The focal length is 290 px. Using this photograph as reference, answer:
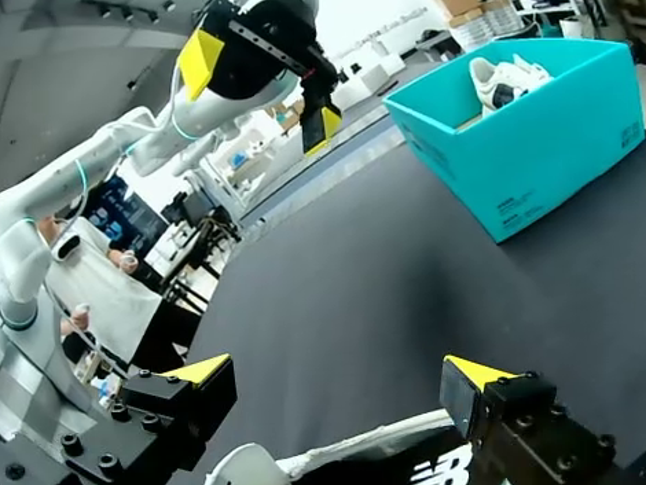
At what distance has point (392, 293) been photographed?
342 mm

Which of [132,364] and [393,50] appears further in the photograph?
[393,50]

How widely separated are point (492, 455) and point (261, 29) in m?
0.283

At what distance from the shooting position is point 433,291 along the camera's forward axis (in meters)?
0.300

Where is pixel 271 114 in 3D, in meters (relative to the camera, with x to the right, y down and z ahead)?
(-0.808, -1.971, 4.109)

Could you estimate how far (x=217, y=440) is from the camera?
330 mm

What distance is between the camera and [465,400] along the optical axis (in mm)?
84

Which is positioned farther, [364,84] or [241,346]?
[364,84]

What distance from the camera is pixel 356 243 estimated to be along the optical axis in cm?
47.7

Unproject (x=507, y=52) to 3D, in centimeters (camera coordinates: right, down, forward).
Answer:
(36.1, -38.9, 39.7)

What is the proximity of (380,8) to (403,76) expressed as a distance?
3015 mm

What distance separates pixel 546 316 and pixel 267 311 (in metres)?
0.441

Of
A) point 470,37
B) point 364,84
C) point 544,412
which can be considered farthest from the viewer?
point 470,37

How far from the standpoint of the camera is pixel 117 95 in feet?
11.702

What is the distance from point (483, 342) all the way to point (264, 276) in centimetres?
49.7

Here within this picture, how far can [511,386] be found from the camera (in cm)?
6.6

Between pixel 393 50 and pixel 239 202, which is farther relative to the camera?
pixel 393 50

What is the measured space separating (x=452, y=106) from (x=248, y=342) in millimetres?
616

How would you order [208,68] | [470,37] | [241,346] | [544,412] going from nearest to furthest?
[544,412]
[208,68]
[241,346]
[470,37]

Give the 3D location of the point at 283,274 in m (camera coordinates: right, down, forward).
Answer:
(-0.079, 0.063, 0.578)

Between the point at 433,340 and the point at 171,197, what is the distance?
5.798m

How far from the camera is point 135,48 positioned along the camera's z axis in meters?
2.866

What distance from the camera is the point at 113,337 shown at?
1.023 meters
